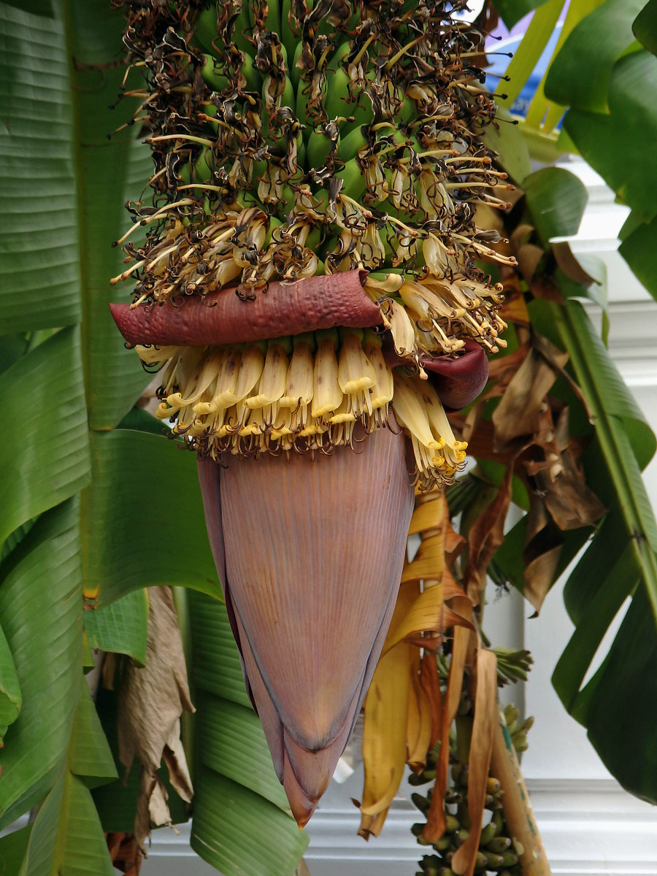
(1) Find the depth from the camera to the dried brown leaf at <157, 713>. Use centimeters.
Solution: 123 cm
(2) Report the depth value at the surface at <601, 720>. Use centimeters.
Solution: 126 cm
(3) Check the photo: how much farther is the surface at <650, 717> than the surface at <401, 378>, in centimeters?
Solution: 42 cm
